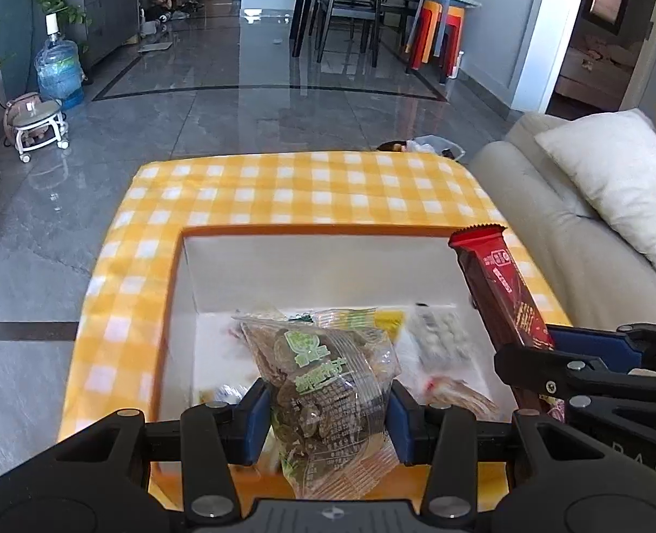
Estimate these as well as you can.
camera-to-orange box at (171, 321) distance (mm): 274
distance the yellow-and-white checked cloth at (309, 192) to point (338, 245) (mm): 236
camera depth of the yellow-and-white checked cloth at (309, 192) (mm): 574
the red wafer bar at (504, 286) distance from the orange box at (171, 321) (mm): 221
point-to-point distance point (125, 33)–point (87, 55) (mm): 786
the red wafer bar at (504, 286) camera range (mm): 165
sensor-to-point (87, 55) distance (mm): 1919
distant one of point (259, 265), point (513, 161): point (513, 161)
